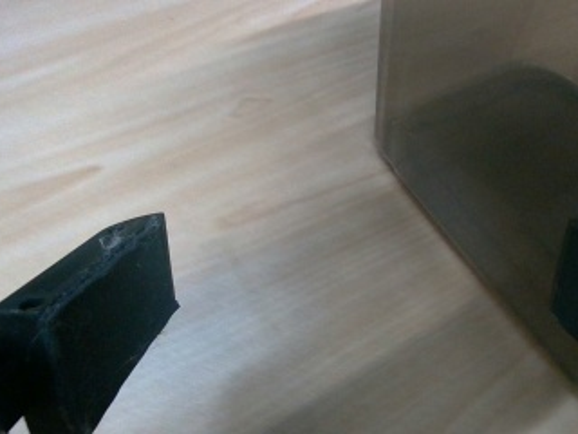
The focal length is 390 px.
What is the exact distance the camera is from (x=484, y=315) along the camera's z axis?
134 millimetres

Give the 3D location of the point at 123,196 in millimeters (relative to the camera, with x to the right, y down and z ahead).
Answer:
(-69, -9, 170)

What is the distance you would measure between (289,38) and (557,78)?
17.6cm

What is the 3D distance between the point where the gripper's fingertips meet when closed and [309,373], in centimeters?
5.0

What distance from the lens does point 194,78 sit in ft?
0.69

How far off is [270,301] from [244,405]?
0.114 ft

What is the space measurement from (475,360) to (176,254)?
11.5 centimetres

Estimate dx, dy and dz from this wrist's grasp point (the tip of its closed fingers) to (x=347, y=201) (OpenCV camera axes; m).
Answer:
(0.004, -0.013, 0.052)

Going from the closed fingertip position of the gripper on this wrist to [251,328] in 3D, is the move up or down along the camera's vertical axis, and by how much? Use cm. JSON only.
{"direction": "down", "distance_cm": 3.2}

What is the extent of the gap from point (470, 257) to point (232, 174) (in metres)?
0.10

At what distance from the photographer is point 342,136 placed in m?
0.18

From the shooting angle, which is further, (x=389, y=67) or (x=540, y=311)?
(x=389, y=67)

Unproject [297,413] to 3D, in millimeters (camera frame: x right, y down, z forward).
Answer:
(3, 61, 122)

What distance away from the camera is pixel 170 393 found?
5.03 inches

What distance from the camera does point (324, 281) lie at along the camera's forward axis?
14.5cm

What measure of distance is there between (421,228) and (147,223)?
0.11m

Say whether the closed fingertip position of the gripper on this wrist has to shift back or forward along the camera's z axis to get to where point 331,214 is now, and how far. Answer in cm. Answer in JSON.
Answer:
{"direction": "forward", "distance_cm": 4.9}

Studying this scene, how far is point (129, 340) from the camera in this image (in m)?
0.07

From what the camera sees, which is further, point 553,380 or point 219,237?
point 219,237

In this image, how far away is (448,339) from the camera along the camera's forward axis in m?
0.13

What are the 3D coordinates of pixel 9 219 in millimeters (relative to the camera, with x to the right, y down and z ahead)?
(-112, 1, 166)

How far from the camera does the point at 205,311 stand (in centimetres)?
14.1

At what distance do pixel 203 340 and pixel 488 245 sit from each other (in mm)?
100

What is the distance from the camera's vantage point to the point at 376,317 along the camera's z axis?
5.38 inches

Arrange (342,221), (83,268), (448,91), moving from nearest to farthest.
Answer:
1. (83,268)
2. (448,91)
3. (342,221)

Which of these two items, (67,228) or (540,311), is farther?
(67,228)

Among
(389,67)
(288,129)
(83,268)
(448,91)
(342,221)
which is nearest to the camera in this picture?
(83,268)
